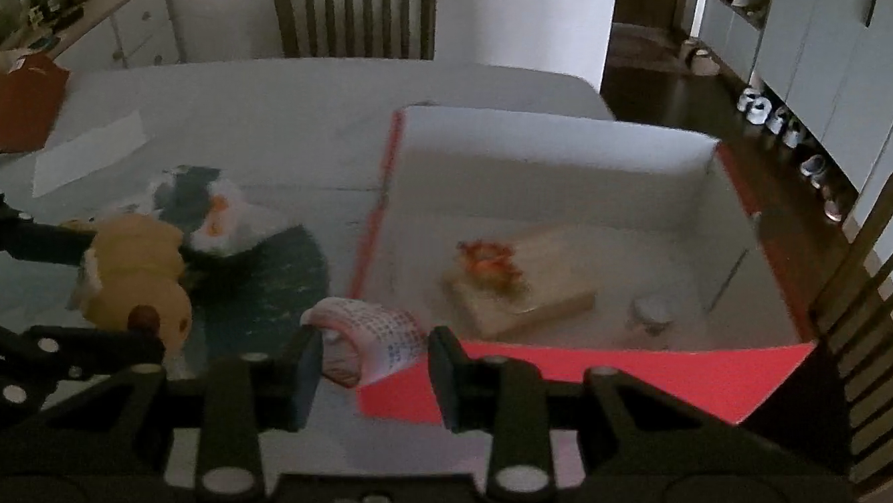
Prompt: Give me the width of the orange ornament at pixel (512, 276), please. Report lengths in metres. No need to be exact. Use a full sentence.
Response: For the orange ornament at pixel (512, 276), the width is 0.04 metres.

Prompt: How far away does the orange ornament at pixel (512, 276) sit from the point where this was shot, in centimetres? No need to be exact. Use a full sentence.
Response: The orange ornament at pixel (512, 276) appears at a camera distance of 35 centimetres.

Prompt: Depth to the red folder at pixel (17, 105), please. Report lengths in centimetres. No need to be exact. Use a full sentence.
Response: The camera is separated from the red folder at pixel (17, 105) by 62 centimetres.

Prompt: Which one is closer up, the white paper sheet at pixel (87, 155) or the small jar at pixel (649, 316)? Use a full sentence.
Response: Comparing how far the white paper sheet at pixel (87, 155) and the small jar at pixel (649, 316) are from the camera, the nearer is the small jar.

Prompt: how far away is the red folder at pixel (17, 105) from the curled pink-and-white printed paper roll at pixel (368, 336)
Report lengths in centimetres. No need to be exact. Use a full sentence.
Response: The curled pink-and-white printed paper roll at pixel (368, 336) and the red folder at pixel (17, 105) are 78 centimetres apart.

